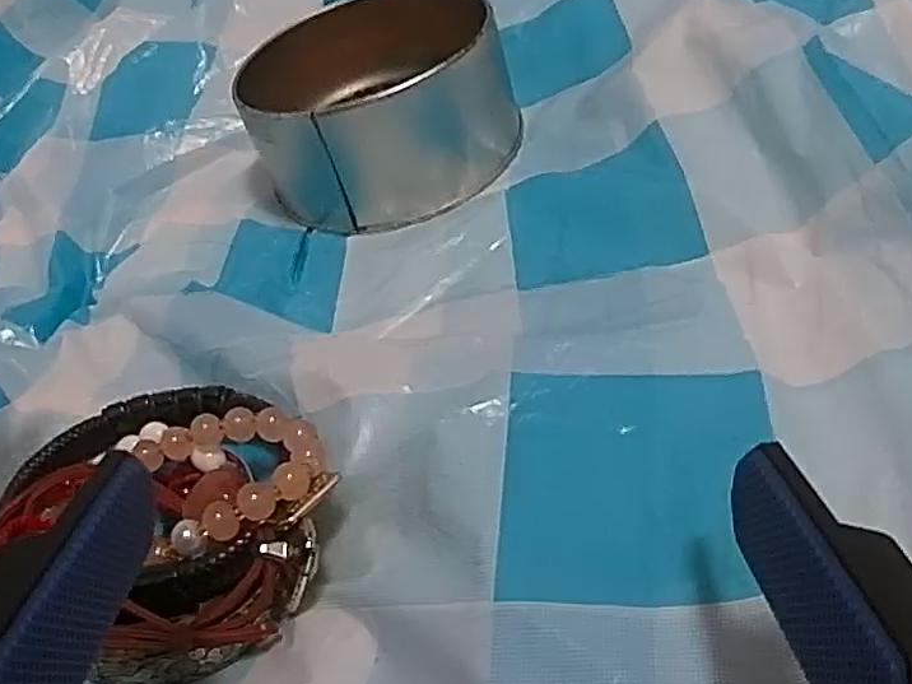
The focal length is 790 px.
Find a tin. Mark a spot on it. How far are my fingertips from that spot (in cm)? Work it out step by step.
Where the fingertips would meet: pixel (449, 467), depth ≈ 12.9 cm
Tin: pixel (377, 129), depth ≈ 24.9 cm
Ahead = object depth - fingertip depth = 24.9 - 12.9 = 12.0 cm
Right of the fingertips ≈ -2.2 cm
Down from the fingertips ≈ -7.5 cm
Total distance = √(ahead² + right² + down²) = √(12.0² + (-2.2)² + (-7.5)²) = 14.3 cm
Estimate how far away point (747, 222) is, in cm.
21.3
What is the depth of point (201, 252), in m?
0.283
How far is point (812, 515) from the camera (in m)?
0.091
